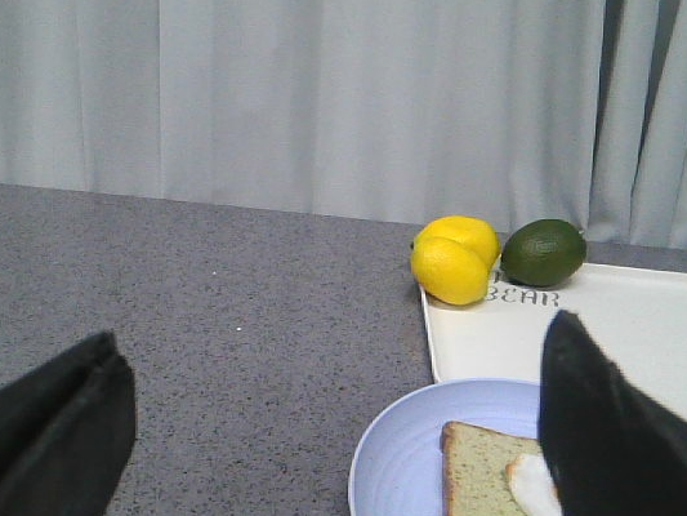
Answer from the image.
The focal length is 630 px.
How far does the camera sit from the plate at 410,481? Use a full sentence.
In this image, the depth of the plate at 410,481 is roughly 388 mm.
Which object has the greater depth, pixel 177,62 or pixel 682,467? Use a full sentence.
Depth comparison of pixel 177,62 and pixel 682,467: the farther is pixel 177,62.
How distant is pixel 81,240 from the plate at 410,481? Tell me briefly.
Straight-line distance, the plate at 410,481 to pixel 81,240: 437 mm.
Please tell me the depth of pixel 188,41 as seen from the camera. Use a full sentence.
The distance from the camera to pixel 188,41 comes out to 694 mm.
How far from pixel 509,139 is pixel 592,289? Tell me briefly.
Straight-line distance, pixel 592,289 to pixel 509,139: 198 mm.
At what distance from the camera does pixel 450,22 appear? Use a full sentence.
From the viewpoint of this photo, pixel 450,22 is 683 mm away.
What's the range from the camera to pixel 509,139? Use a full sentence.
Pixel 509,139 sits 736 mm from the camera.
